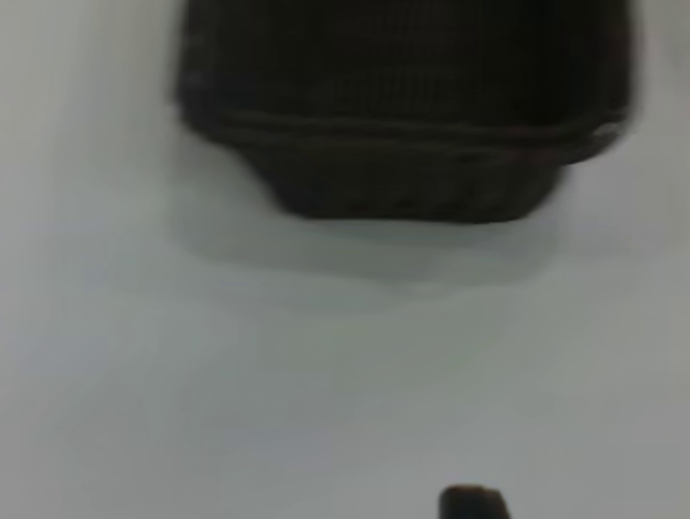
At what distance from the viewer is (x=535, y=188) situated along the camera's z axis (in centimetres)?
50.0

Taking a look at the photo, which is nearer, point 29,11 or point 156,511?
point 156,511

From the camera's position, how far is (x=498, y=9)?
617 mm

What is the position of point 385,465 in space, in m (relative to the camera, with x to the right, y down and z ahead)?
(0.019, 0.095, 0.491)

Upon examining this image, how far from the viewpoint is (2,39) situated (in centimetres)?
60.7

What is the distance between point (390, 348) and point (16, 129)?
230 mm

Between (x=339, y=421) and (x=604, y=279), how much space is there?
0.15 meters

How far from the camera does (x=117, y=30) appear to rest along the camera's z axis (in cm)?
61.3

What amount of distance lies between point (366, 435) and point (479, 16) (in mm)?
256

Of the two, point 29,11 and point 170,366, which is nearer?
point 170,366

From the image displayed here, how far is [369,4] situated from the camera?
61.8cm

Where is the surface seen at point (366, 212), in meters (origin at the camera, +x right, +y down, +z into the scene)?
(0.011, -0.023, 0.542)

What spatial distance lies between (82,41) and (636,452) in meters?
0.37

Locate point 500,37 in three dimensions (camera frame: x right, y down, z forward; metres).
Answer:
(0.086, -0.123, 0.607)

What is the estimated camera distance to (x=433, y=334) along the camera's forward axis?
1.724 feet

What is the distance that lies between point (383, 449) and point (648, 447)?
12.4 centimetres

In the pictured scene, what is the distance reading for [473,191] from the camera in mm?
502

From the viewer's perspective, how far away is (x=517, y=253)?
549mm

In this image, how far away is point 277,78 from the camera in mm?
570

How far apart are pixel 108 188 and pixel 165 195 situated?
29 millimetres

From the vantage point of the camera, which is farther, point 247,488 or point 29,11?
point 29,11
